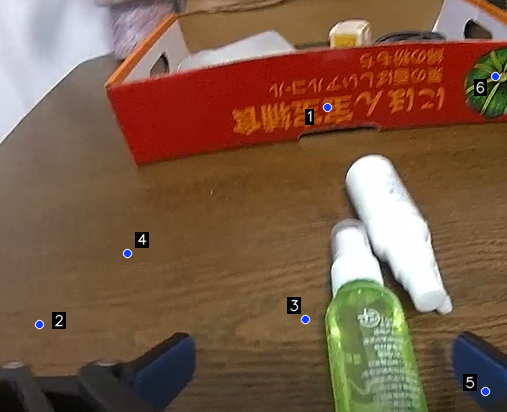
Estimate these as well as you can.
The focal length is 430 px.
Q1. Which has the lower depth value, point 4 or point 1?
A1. Point 4.

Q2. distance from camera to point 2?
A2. 8.8 in.

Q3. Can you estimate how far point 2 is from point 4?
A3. 2.8 in.

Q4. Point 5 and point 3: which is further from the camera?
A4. Point 3.

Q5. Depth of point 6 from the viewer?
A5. 10.5 in.

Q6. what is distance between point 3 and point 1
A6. 6.4 in.

